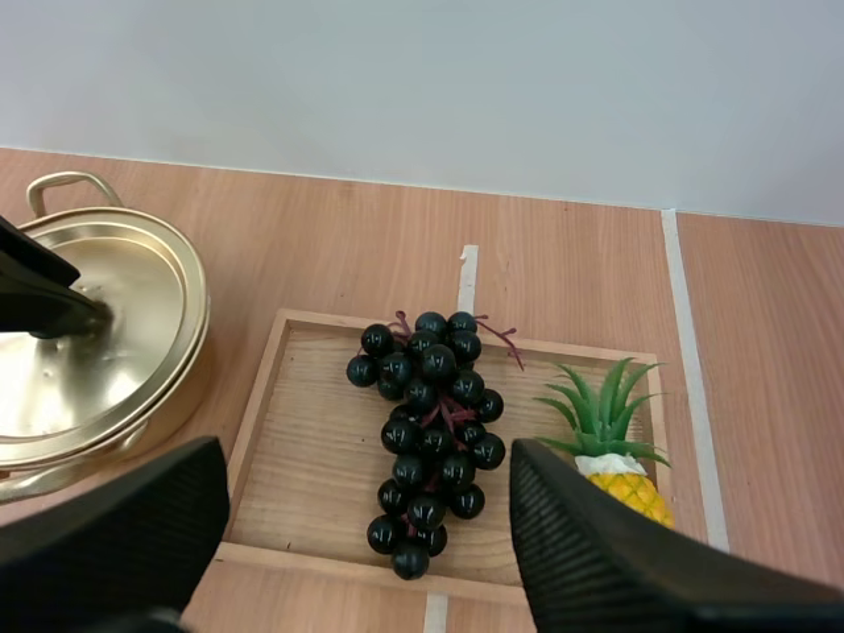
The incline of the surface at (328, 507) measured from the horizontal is 1°.
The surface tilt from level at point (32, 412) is 8°.
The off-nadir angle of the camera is 30°.
